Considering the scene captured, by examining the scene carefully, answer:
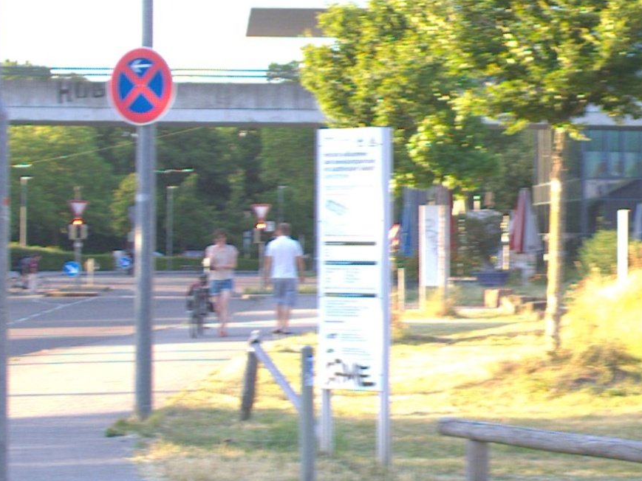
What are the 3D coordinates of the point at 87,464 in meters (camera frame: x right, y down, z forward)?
(-1.55, 1.49, 16.94)

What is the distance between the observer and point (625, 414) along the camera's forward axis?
72.0 ft

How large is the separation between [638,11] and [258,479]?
9099 mm

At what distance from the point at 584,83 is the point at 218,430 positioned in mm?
5645

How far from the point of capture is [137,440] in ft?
61.4

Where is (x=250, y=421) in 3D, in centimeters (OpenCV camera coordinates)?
(-58, 149, 2098)

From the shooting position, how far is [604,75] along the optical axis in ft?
76.9

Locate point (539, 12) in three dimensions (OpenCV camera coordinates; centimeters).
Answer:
(208, -216, 2403)

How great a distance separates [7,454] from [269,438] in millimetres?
2132

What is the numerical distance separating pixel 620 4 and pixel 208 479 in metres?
9.79

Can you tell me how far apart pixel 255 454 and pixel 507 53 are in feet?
26.2

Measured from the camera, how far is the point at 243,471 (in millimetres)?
15825

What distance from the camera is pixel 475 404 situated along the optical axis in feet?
76.6

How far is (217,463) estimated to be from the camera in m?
16.4

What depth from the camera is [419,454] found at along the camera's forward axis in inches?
715

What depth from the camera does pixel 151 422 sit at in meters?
21.0

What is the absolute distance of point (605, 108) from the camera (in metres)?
23.8
